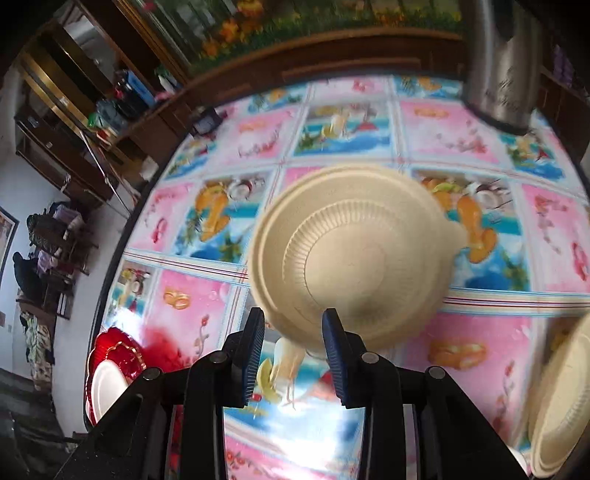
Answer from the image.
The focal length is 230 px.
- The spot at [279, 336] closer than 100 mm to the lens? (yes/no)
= No.
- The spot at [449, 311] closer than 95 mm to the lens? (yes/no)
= No.
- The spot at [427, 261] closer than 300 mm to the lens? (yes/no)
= Yes.
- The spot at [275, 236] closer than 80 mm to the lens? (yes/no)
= No.
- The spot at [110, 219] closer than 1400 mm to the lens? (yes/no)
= No.
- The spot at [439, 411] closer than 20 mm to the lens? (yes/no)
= No.
